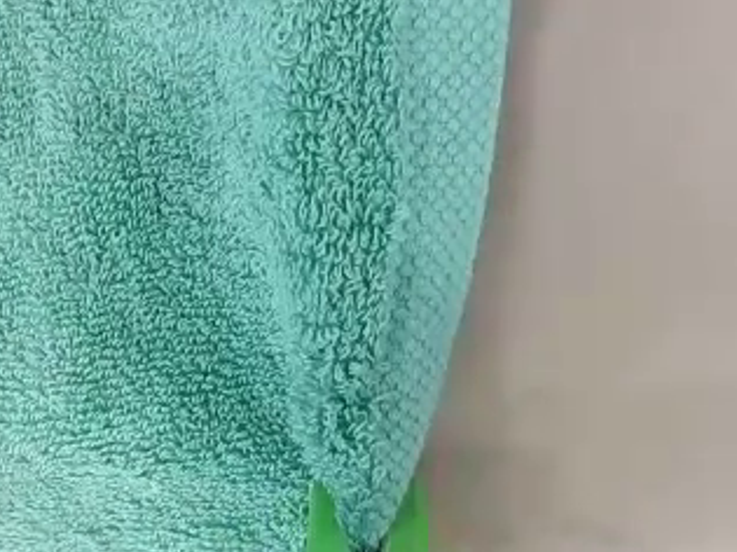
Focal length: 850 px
The camera is separated from the green towel seen at 66,129 by 13.9cm.
The depth of the spot at pixel 183,284 is 14.5cm.
The spot at pixel 171,361 lies at roughly 14.8cm from the camera.
The spot at pixel 632,497 sits 15.6cm from the camera.
